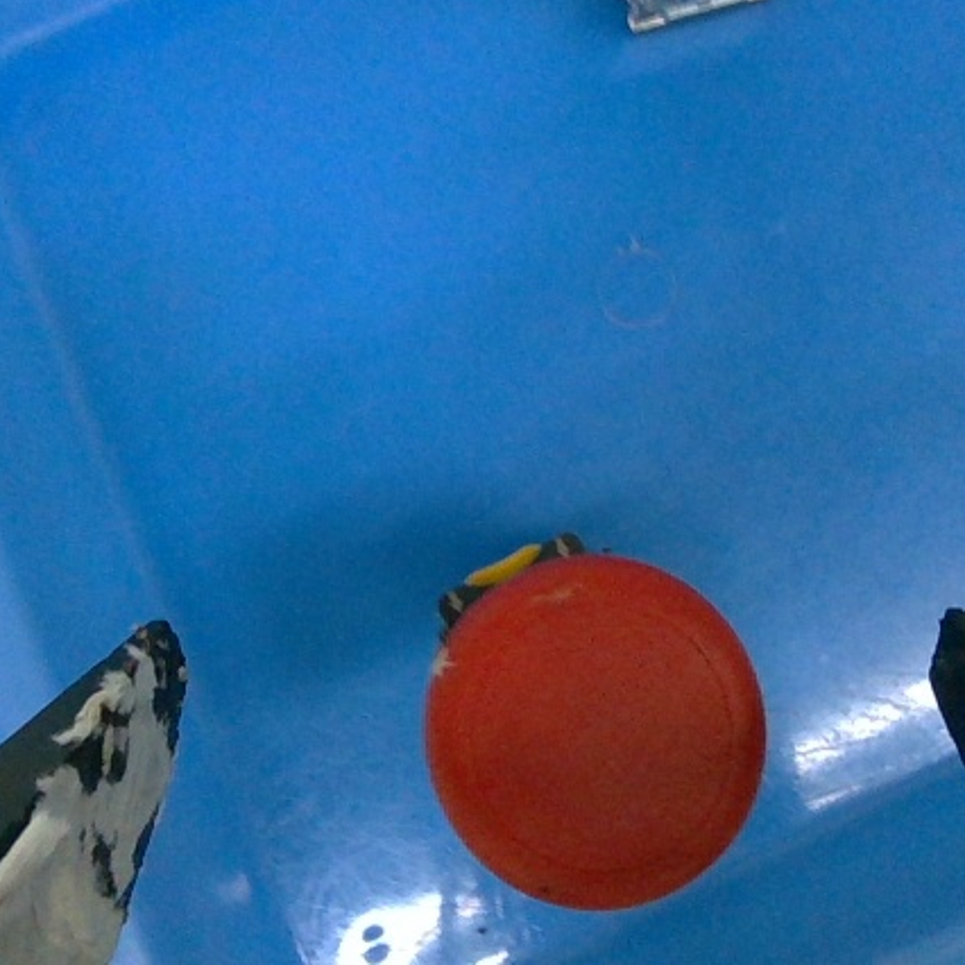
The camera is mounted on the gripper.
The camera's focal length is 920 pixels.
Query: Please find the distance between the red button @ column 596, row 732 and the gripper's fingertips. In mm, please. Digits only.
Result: 10
